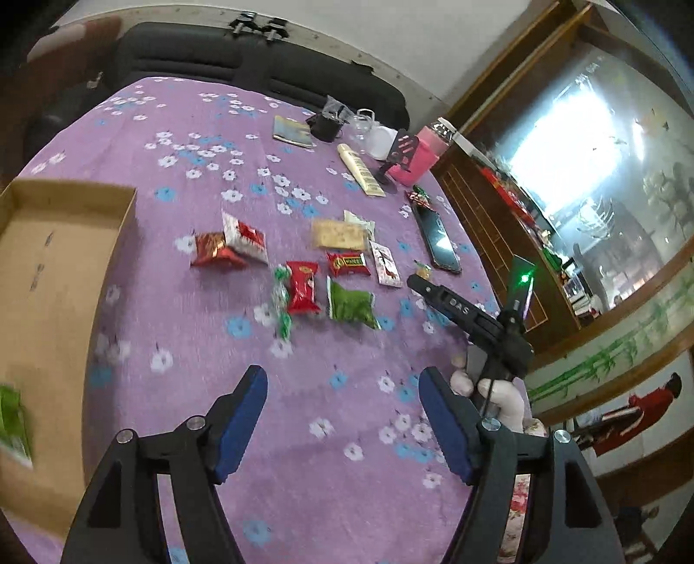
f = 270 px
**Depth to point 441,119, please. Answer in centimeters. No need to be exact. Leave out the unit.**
45

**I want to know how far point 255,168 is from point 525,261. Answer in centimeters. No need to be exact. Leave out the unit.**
37

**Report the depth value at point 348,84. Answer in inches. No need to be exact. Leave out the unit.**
44

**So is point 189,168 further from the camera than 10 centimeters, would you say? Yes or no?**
yes

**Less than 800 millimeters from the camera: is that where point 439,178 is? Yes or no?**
no

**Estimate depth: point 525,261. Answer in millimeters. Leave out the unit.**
237

